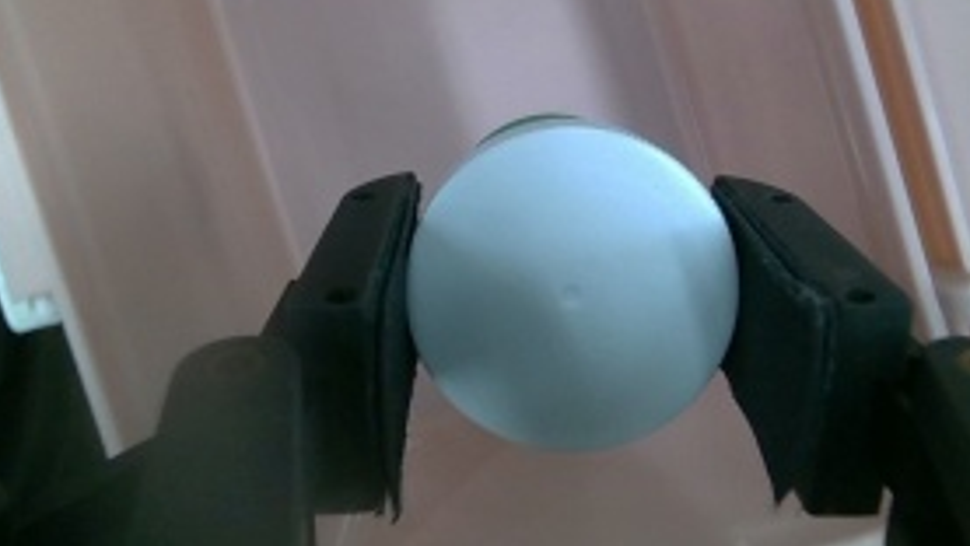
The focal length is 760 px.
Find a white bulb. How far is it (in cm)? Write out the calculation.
Location: (572, 253)
Edges: (411, 283), (737, 283)
Apparent size = 737 - 411 = 326 px
Physical size ~ 3.8 cm
Distance from the camera = focal length * physical size / apparent size = 760 * 3.8 / 326 = 8.9 cm
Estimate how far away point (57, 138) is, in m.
0.154
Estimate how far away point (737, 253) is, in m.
0.090
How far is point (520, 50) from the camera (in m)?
0.261
